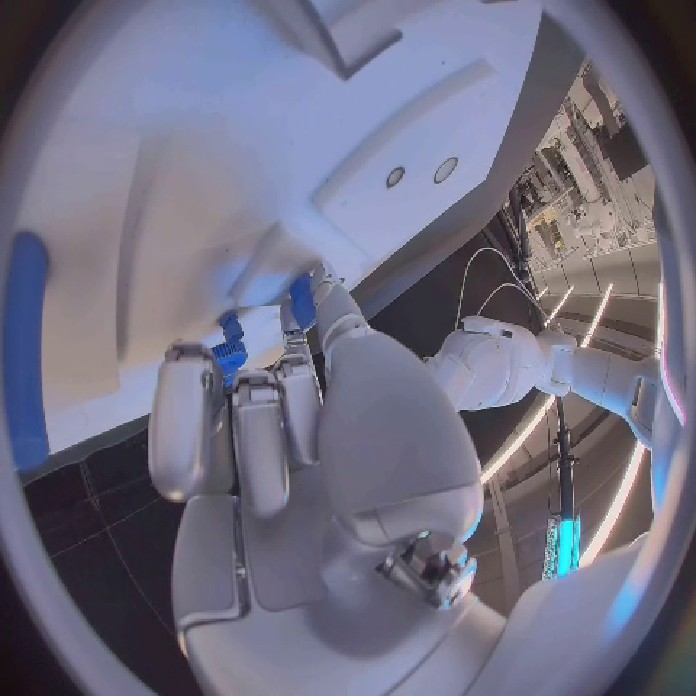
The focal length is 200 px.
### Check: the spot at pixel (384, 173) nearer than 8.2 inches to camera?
yes

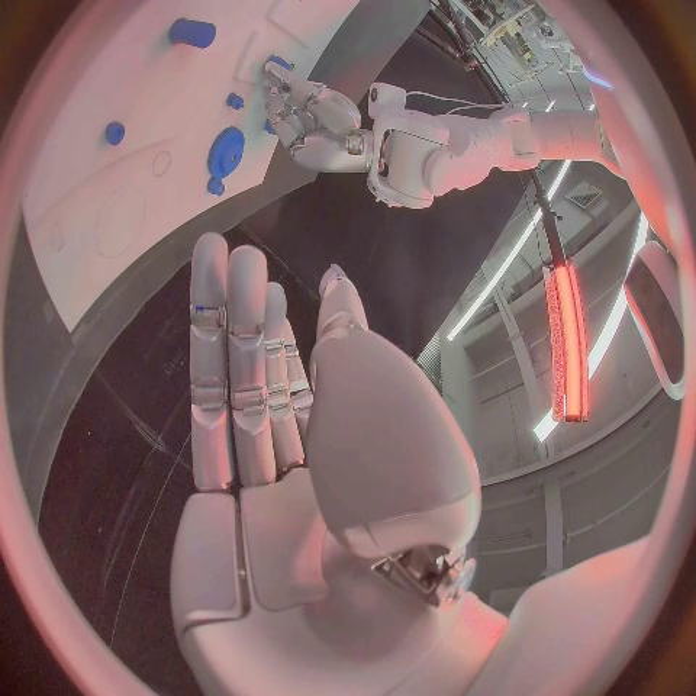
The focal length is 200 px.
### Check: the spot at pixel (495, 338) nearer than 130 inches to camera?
yes

